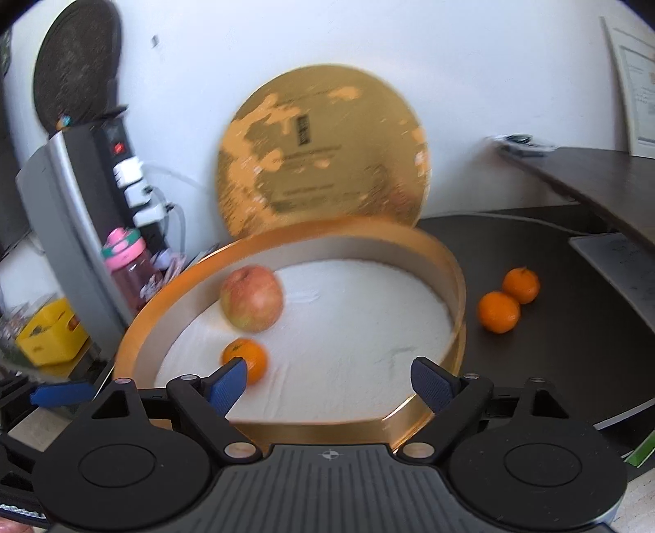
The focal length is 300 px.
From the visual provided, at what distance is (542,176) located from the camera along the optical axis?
0.317 m

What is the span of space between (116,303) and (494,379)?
0.667 metres

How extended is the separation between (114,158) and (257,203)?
0.324 meters

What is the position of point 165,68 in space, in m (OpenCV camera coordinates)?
(-0.341, -0.451, 0.431)

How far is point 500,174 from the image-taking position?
493 millimetres

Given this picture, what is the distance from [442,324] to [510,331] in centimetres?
7.9

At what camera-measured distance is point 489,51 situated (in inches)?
14.38

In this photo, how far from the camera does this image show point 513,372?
0.240 m

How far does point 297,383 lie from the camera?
0.279 meters

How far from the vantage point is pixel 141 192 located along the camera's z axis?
1.592 ft

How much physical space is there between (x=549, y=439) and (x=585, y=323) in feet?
1.024

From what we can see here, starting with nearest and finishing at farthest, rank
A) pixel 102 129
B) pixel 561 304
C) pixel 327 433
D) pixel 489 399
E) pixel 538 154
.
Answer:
1. pixel 489 399
2. pixel 327 433
3. pixel 561 304
4. pixel 538 154
5. pixel 102 129

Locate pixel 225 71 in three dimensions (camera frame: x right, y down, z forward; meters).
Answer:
(-0.200, -0.409, 0.441)

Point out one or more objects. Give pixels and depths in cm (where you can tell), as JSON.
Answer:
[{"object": "worktop", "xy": [553, 349], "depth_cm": 24.4}, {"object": "box", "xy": [459, 304]}]

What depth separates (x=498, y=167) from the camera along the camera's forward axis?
48.7 cm

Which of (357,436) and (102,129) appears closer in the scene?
(357,436)

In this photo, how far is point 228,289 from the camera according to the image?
0.329m

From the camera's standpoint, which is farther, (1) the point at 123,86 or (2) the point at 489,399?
(1) the point at 123,86
